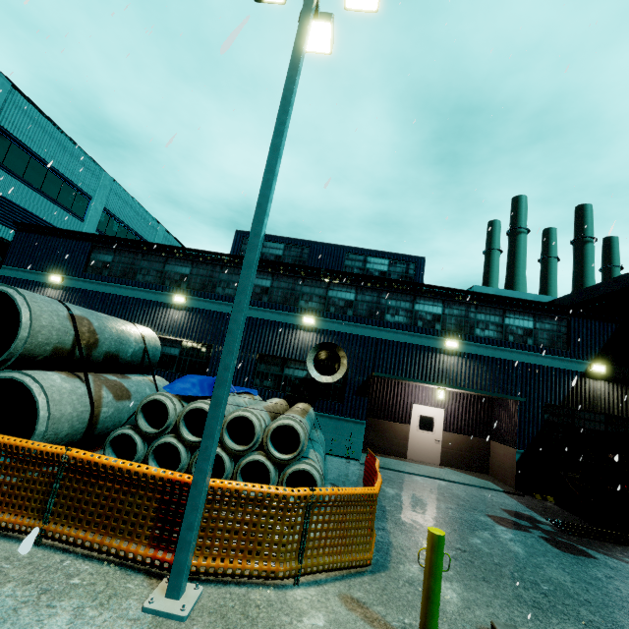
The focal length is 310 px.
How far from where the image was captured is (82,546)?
4.26 metres

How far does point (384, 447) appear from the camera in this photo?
14.6 meters

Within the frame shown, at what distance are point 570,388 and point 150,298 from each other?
1845 cm

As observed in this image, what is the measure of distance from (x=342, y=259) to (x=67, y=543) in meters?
15.5

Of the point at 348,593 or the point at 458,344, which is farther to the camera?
the point at 458,344

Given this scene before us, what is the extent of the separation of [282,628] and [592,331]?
51.8ft

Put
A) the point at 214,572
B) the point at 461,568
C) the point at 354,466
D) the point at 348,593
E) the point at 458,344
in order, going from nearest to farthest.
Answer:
the point at 214,572 < the point at 348,593 < the point at 461,568 < the point at 354,466 < the point at 458,344

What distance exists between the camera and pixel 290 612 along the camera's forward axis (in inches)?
155

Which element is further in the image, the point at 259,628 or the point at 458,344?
the point at 458,344

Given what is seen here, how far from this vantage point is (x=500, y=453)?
13.5 metres

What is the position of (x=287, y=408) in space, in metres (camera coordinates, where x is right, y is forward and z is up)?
(-1.07, 12.49, -3.73)

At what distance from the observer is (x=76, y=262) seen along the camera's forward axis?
49.0 feet

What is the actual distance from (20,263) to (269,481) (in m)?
16.1

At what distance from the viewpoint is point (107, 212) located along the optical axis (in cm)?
2450

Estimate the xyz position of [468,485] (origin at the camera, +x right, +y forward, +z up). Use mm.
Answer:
(5792, 11844, -6422)

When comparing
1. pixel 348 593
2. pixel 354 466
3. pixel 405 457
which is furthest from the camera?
pixel 405 457

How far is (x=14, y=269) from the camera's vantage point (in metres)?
15.0

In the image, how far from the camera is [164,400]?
7.74 meters

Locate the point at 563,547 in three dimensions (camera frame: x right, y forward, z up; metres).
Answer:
(5.98, 7.55, -5.60)

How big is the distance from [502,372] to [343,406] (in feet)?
22.3

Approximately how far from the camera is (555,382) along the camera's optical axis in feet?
42.5

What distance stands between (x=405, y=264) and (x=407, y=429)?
8696mm

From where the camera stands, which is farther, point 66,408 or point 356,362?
point 356,362
